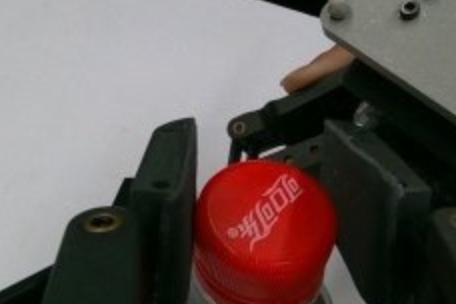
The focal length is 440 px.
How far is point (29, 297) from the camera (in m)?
0.07
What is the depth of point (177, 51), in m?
0.42
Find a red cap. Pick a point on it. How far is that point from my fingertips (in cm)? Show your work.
Where the fingertips would meet: at (268, 159), depth ≈ 11.2 cm
Red cap: at (263, 213), depth ≈ 9.3 cm
Forward = object depth - fingertip depth = 9.3 - 11.2 = -1.9 cm
Right of the fingertips ≈ -0.3 cm
Down from the fingertips ≈ 1.1 cm
Straight-line distance = sqrt(forward^2 + right^2 + down^2) = sqrt((-1.9)^2 + (-0.3)^2 + 1.1^2) = 2.2 cm
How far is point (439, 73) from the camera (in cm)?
10.4
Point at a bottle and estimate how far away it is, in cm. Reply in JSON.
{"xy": [279, 241], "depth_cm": 8.9}
